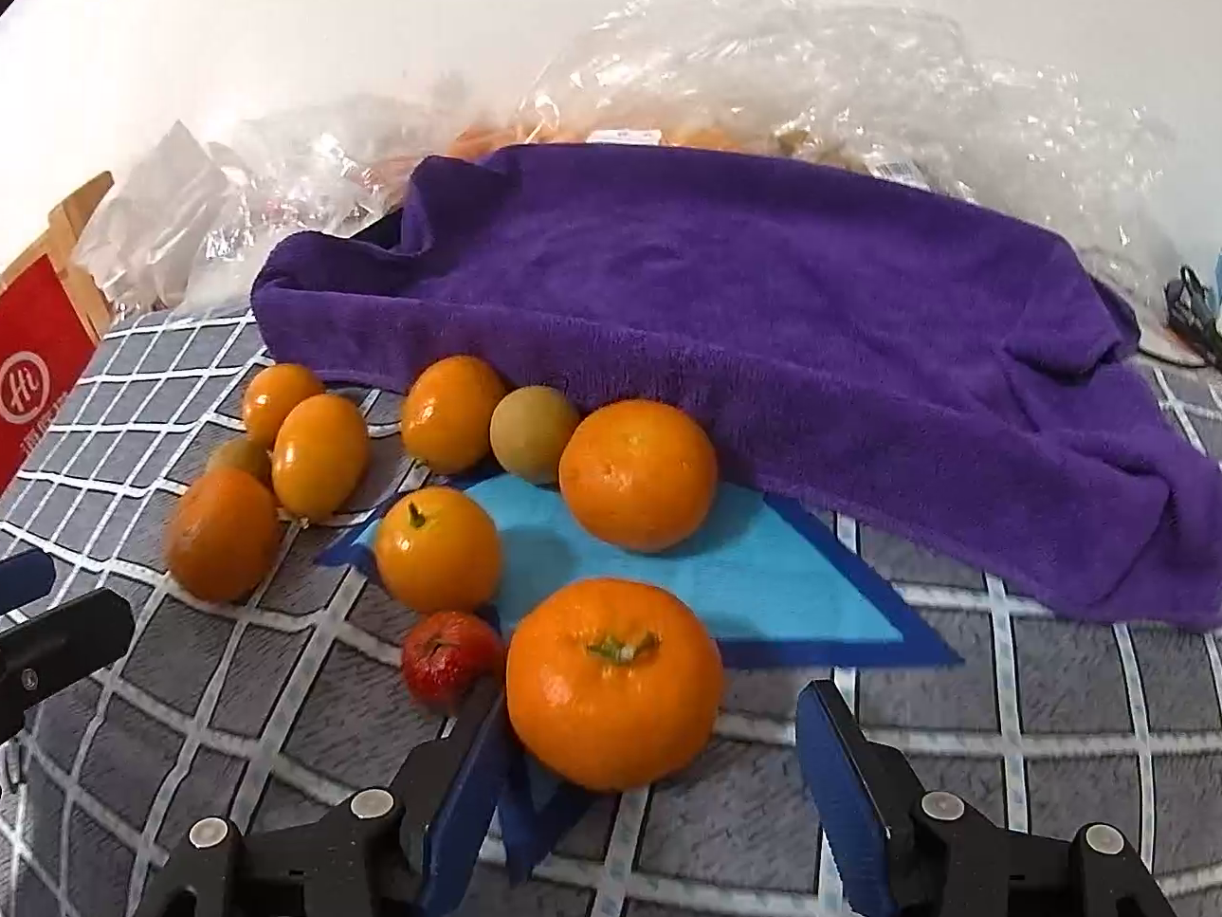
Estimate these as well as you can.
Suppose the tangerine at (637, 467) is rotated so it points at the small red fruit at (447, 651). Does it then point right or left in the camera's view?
left

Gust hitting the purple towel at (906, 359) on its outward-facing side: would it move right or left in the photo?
left

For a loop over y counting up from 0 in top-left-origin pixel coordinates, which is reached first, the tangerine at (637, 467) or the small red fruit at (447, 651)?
the tangerine

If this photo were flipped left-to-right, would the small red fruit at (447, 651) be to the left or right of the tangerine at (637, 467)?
right

